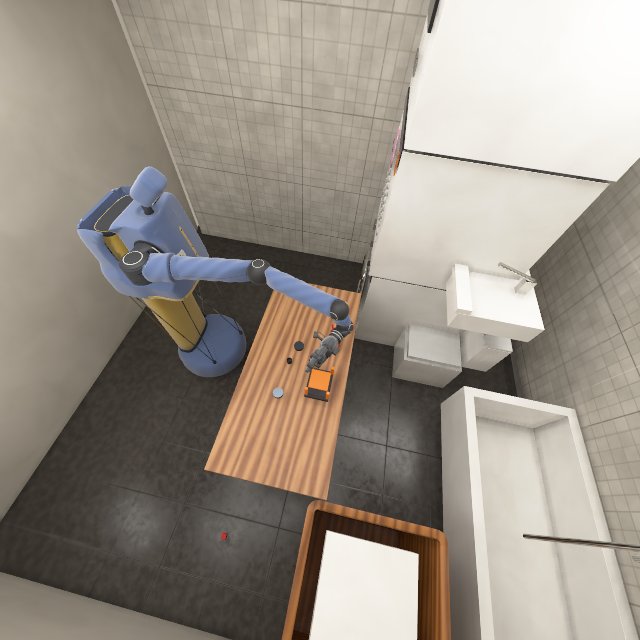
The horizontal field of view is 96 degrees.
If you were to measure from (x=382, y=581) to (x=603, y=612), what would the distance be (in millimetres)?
1199

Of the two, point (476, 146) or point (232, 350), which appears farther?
point (232, 350)

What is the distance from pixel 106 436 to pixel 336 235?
103.26 inches

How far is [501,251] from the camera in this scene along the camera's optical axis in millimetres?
1603

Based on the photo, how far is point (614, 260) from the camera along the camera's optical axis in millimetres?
1833

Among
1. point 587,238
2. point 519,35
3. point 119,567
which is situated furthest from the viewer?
point 587,238

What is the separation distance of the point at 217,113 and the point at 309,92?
2.518 feet

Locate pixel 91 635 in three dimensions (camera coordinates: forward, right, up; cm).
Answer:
(133.7, -105.8, -146.0)

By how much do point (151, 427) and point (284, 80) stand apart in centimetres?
269.1

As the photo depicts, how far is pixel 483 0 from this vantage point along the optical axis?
0.88 metres

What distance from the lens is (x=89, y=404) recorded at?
2.27 meters

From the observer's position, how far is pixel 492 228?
1501 millimetres

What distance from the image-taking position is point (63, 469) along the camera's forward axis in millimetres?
2025

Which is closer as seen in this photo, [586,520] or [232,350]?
[586,520]

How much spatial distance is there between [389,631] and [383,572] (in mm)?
181

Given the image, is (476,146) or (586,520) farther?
(586,520)

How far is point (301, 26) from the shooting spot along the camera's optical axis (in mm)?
1751

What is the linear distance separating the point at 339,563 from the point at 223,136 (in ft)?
9.73

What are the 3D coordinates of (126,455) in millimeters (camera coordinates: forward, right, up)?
(2092, -1401, -981)

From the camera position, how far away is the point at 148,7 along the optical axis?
71.85 inches

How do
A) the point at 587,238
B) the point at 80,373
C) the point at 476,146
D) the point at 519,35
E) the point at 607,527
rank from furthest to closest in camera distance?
the point at 80,373 → the point at 587,238 → the point at 607,527 → the point at 476,146 → the point at 519,35

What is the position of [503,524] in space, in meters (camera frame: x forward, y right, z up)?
(1.821, 1.157, -1.290)

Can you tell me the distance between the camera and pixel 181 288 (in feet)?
5.20
